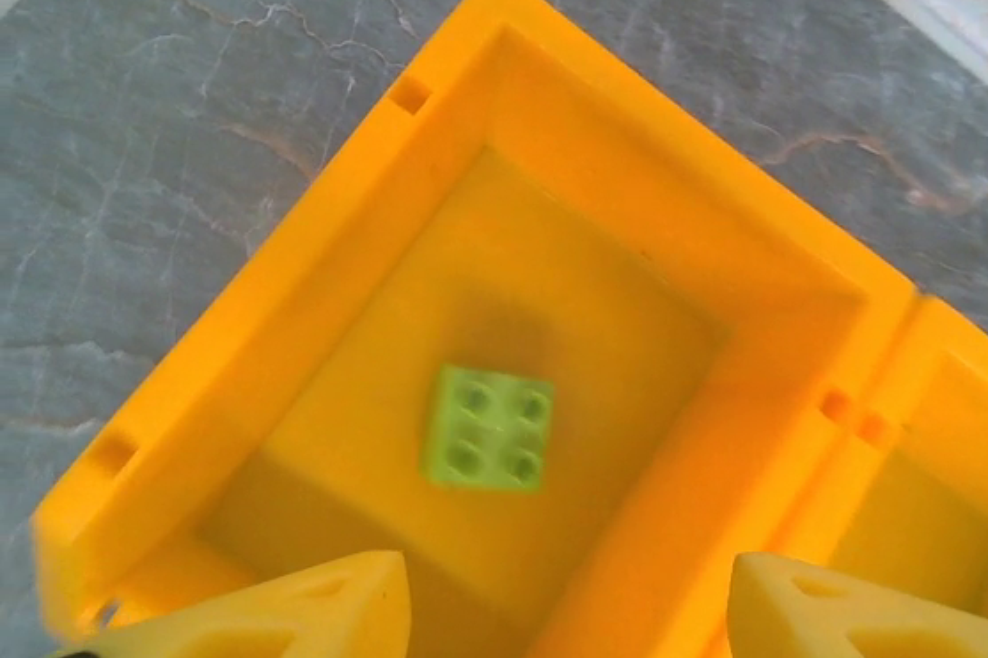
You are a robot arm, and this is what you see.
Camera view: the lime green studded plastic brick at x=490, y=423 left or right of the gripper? left
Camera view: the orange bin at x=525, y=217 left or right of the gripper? left
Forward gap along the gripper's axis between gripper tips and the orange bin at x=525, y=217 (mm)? 143 millimetres
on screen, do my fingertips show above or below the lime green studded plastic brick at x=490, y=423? below
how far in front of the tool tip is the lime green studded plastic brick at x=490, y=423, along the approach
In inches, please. 3.5 inches
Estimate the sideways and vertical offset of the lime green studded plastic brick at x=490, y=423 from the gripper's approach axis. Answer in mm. 21 millimetres left / 34 millimetres down
